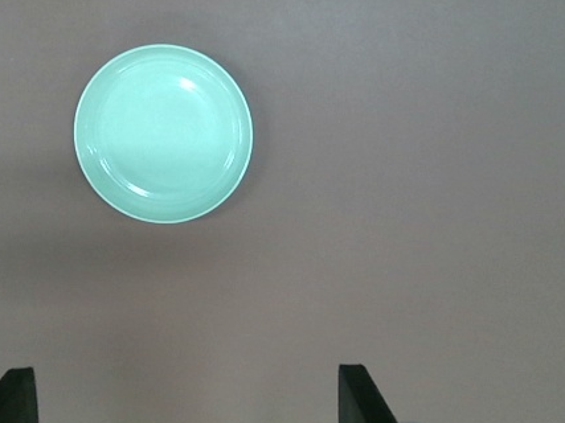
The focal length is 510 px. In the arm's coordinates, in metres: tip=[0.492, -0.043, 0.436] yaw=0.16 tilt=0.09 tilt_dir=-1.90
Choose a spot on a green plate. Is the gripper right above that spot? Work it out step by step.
Green plate: at (163, 130)
Going straight down, the gripper lands at: (223, 168)
Gap right in the picture: about -0.068 m
Gap up in the picture: about 0.044 m
Picture right, in the arm's axes = (cos(yaw), sin(yaw)) = (cos(0.16), sin(0.16)) = (0.987, 0.159)
Picture up, in the arm's axes = (-sin(yaw), cos(yaw)) = (-0.159, 0.987)
Move = gap right * picture right + gap up * picture up = -0.068 * (0.987, 0.159) + 0.044 * (-0.159, 0.987) = (-0.074, 0.033) m
Goal = tip + move = (0.492, -0.043) + (-0.074, 0.033) = (0.418, -0.010) m
Length of the move = sqrt((-0.074)^2 + 0.033^2) = 0.081 m
Lined up (within 0.02 m)? 0.081 >= 0.02, so no
